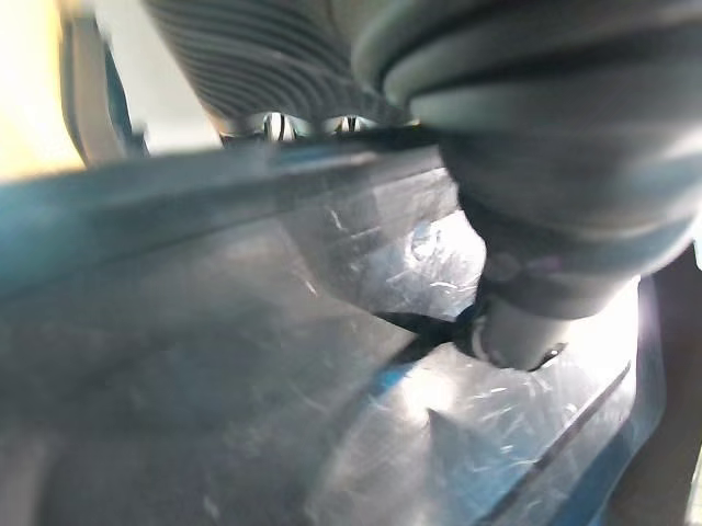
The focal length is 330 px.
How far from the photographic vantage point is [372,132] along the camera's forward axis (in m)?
0.101

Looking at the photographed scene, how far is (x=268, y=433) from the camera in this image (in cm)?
14.1

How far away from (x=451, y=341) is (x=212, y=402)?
9.1cm

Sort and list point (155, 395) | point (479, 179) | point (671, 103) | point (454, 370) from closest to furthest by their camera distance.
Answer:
point (671, 103) < point (479, 179) < point (155, 395) < point (454, 370)

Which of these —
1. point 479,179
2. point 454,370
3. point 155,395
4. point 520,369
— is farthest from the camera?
point 454,370

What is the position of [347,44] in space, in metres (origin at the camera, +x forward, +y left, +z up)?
(0.071, 0.003, 0.049)

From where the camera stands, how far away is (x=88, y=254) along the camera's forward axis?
84 millimetres

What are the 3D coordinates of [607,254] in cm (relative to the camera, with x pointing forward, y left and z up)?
(6.7, -5.0, 0.4)

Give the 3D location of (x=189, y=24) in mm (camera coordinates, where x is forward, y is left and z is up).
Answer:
(120, 61, 90)

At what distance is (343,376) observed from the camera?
0.117 meters

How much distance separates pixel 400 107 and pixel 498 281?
5.0cm

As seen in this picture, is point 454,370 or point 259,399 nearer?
point 259,399

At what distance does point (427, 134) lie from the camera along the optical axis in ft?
0.334

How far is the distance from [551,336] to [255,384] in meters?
0.091

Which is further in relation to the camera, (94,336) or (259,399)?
(259,399)

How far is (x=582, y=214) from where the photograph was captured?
6.1 cm

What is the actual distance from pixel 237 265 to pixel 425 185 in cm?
7.0

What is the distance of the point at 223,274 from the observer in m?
0.101

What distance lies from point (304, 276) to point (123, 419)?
0.207 ft

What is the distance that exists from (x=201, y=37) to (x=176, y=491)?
0.498 feet

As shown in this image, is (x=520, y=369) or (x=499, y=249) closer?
(x=499, y=249)

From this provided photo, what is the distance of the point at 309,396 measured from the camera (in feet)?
0.362

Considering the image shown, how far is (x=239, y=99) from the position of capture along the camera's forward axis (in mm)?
143
